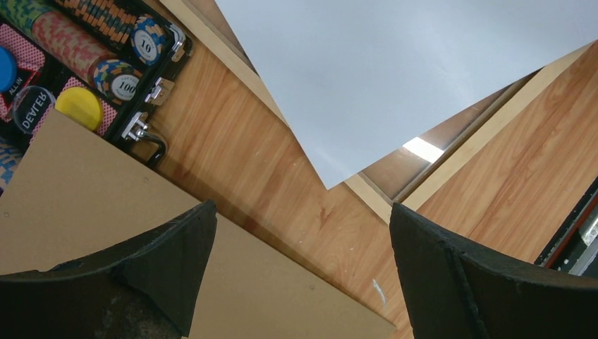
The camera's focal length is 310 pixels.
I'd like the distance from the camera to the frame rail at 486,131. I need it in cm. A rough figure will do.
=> Roughly 28 centimeters from the viewpoint.
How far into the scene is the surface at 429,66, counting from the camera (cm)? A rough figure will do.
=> Roughly 29 centimeters from the viewpoint.
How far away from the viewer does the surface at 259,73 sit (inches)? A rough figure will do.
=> Roughly 12 inches from the viewpoint.
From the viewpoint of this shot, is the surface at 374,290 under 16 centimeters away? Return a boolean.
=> false
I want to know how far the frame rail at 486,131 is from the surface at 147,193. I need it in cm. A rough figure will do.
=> Looks like 33 centimeters.
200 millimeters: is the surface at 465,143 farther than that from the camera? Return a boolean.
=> true
